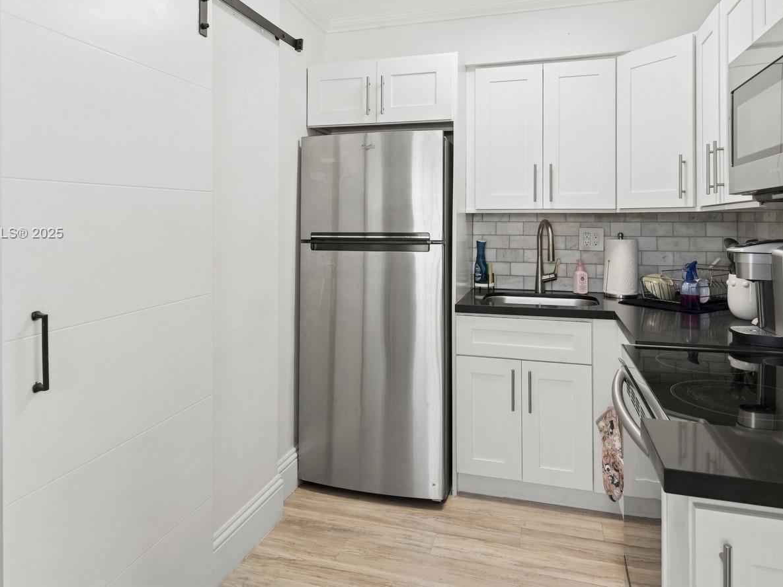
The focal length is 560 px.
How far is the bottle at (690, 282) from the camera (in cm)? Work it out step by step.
Endpoints: (688, 263), (692, 311)
Actual size ~ 20.8 cm
Size in the image = sqrt((692 - 688)**2 + (311 - 263)**2) = 48 px
Distance from the camera = focal length * actual size / size in the image = 560 * 20.8 / 48 = 242.7 cm
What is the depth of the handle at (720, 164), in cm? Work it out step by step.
Endpoints: (720, 145), (720, 188)
Actual size ~ 15.1 cm
Size in the image = 188 - 145 = 43 px
Distance from the camera = focal length * actual size / size in the image = 560 * 15.1 / 43 = 196.7 cm
